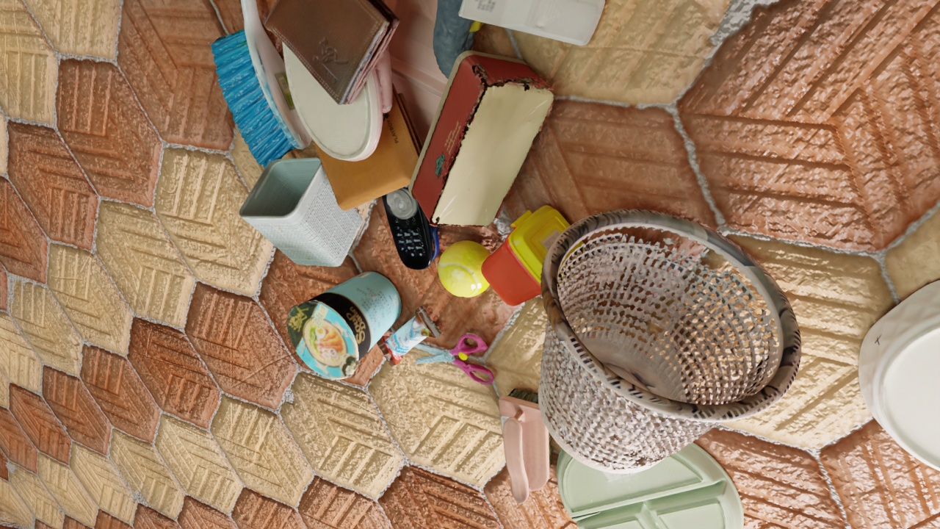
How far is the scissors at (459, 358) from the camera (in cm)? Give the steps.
Edges: (416, 347), (491, 370)
Real size across the view: about 10.2 cm
Size in pixels = sqrt((491 - 416)^2 + (370 - 347)^2) = 78 px
Focal length: about 670 px
Depth = focal length * real size / size in pixels = 670 * 10.2 / 78 = 87.6 cm
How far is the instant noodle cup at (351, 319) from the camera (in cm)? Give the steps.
Edges: (297, 353), (401, 302)
Real size across the view: about 14.8 cm
Size in pixels = sqrt((401 - 297)^2 + (353 - 302)^2) = 116 px
Depth = focal length * real size / size in pixels = 670 * 14.8 / 116 = 85.5 cm
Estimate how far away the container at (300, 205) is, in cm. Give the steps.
Edges: (262, 171), (350, 248)
Real size across the view: about 14.2 cm
Size in pixels = sqrt((350 - 262)^2 + (248 - 171)^2) = 117 px
Depth = focal length * real size / size in pixels = 670 * 14.2 / 117 = 81.3 cm
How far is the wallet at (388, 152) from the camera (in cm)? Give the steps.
Edges: (325, 172), (417, 133)
Real size across the view: about 11.0 cm
Size in pixels = sqrt((417 - 325)^2 + (172 - 133)^2) = 100 px
Depth = focal length * real size / size in pixels = 670 * 11.0 / 100 = 73.7 cm
